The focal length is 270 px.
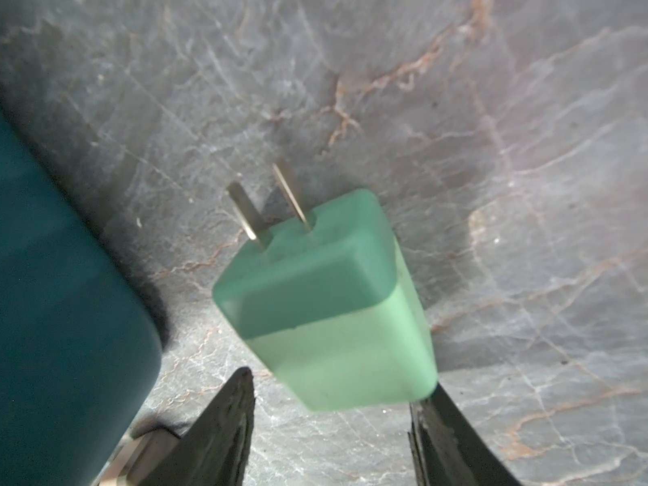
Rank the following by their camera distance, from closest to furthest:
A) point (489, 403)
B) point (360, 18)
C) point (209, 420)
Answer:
point (360, 18)
point (209, 420)
point (489, 403)

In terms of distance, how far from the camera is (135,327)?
0.10 m

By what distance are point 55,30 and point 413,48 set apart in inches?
3.42

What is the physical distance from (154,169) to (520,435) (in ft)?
0.51

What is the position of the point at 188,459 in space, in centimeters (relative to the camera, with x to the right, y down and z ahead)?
(-3.2, 4.8, 6.6)

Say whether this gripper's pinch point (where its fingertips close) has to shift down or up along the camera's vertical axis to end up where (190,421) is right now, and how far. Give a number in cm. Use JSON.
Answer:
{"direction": "down", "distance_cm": 4.2}

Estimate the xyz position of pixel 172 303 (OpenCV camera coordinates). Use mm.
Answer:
(-59, 22, 107)

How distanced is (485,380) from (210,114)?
0.383ft

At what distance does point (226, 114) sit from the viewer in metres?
0.07

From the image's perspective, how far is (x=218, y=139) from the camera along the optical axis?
2.85 inches

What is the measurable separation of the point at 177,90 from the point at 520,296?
0.346 ft

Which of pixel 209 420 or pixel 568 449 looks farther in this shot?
pixel 568 449

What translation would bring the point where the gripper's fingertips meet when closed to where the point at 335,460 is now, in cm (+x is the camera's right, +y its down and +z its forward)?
(0.4, 5.4, 4.4)

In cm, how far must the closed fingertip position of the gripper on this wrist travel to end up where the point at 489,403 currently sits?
5.9

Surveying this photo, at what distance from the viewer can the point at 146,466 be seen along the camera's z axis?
0.485ft

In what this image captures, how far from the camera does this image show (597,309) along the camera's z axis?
7.4cm

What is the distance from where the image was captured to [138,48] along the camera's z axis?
0.214 feet

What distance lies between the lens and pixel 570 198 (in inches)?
2.46

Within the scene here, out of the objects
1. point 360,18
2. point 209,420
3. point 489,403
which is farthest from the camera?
point 489,403

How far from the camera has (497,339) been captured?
8.6 cm

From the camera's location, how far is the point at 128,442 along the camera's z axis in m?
0.17

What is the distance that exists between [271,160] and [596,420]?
0.441 ft

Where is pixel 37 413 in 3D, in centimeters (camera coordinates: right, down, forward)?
(-7.2, 4.0, 7.0)

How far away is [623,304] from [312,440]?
0.428ft

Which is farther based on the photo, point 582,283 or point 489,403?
point 489,403

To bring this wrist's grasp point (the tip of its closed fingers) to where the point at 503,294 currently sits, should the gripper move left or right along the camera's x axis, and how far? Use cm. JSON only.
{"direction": "right", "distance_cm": 5.0}

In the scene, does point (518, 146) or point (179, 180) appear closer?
point (518, 146)
